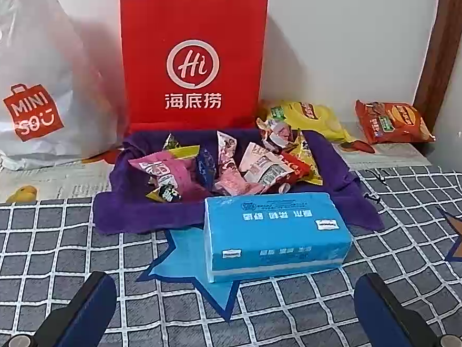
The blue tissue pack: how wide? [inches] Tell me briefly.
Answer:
roughly 3.6 inches
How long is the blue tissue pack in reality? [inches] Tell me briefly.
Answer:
I'd guess 6.2 inches.
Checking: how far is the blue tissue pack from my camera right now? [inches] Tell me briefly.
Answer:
Around 13.0 inches.
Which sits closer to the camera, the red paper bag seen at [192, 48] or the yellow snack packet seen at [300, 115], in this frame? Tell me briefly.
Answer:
The red paper bag is closer.
